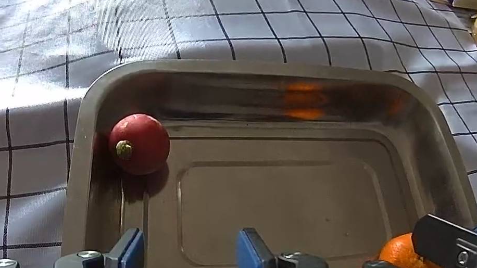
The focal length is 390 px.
In the frame, the steel tray at x=332, y=161 relative to the dark red fruit at x=138, y=139 is on the right.
In the frame, the dark red fruit at x=138, y=139 relative to the orange at x=398, y=250 is on the left.
The vertical direction in the picture that takes the orange at x=398, y=250 to the dark red fruit at x=138, y=139 is up.
For the steel tray at x=332, y=161 versus the orange at x=398, y=250 in the camera frame, the vertical direction is up.
